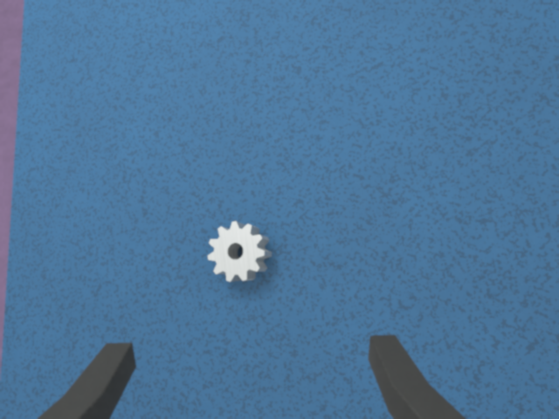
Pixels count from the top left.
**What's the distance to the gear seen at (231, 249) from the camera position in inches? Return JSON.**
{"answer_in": 8.5}

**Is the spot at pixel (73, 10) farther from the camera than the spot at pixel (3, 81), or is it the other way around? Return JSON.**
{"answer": "spot at pixel (3, 81)"}

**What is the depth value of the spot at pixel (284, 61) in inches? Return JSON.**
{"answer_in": 9.6}

